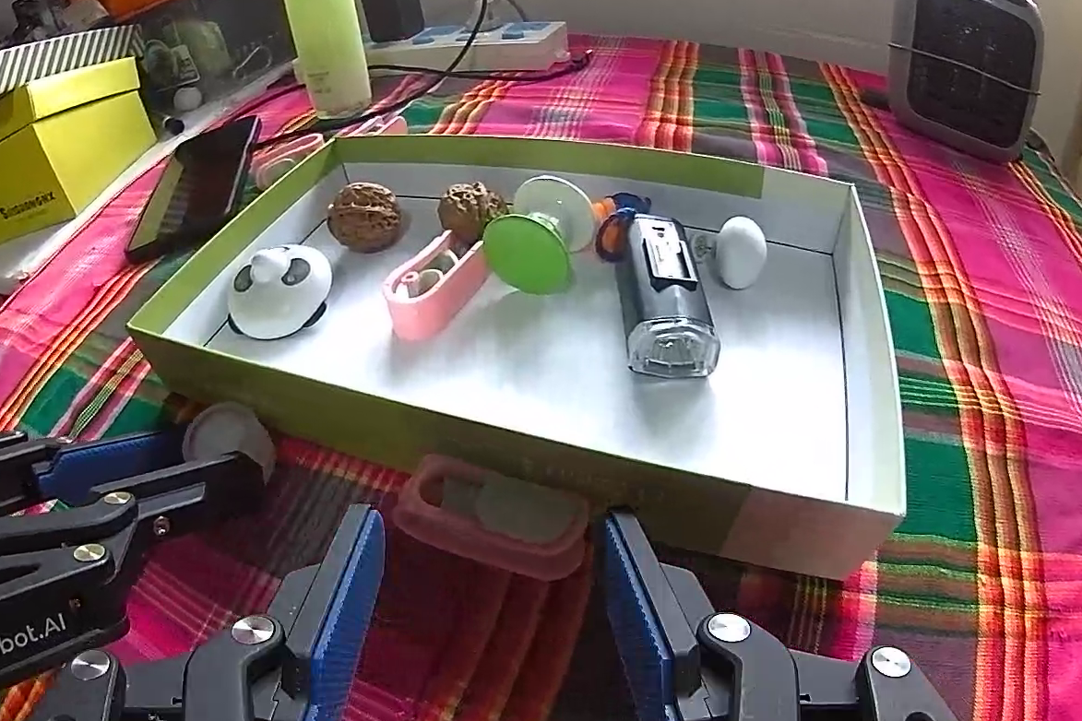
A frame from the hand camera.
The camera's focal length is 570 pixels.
**Question:** Based on the image, is the pink case at [493, 516] more than 2 in across? Answer yes or no.
**Answer:** no

**Question:** Moving the cap at [221, 433] toward the pink case at [493, 516]: is that a move to the left or to the right in this view?
**Answer:** right

